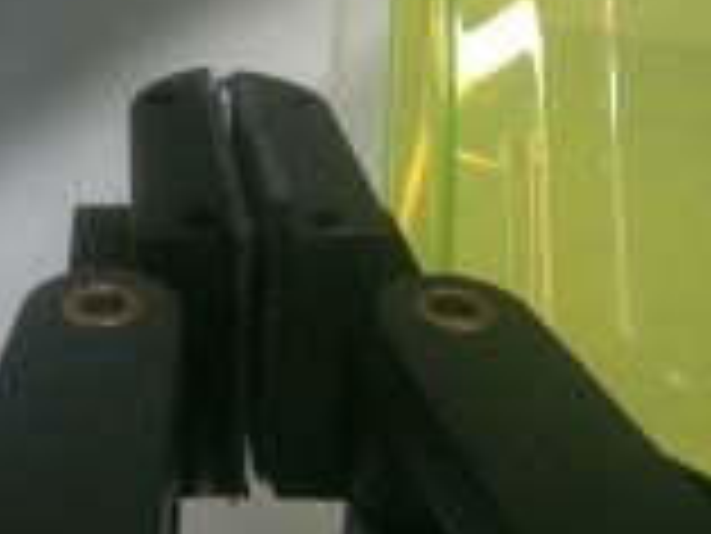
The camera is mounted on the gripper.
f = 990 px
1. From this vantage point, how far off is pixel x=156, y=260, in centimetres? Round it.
about 9 centimeters
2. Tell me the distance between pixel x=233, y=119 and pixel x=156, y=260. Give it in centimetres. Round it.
about 3 centimeters
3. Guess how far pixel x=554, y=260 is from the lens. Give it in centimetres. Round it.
about 16 centimeters
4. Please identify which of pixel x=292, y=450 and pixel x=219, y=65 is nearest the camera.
pixel x=292, y=450
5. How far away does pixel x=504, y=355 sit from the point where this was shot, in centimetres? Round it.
about 8 centimeters
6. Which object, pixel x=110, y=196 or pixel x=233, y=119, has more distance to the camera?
pixel x=110, y=196
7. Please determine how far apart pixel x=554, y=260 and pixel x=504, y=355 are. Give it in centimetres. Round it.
about 9 centimeters
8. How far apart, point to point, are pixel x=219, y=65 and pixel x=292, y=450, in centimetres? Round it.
about 9 centimeters
